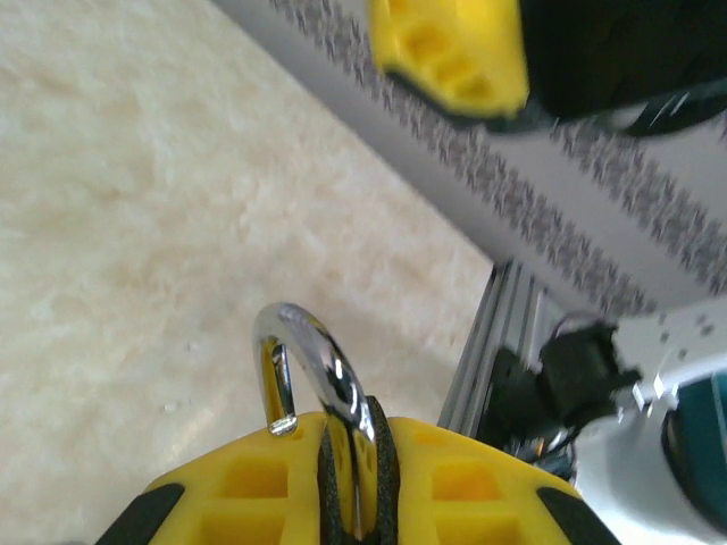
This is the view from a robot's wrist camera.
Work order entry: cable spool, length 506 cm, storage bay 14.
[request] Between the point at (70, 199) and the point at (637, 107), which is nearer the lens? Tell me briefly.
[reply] The point at (637, 107), by the look of it.
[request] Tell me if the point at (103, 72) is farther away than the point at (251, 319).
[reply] Yep
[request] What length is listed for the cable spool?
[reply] 506 cm
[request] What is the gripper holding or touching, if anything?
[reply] The yellow gripper fingers are holding a shiny, curved silver metal hook.
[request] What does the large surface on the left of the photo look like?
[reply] It is a smooth, cream and beige mottled surface that looks like marble.
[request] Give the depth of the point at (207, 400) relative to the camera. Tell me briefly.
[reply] Somewhere near 324 mm.
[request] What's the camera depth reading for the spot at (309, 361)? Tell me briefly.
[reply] About 75 mm from the camera.
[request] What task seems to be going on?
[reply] Gripping or moving a metal hook
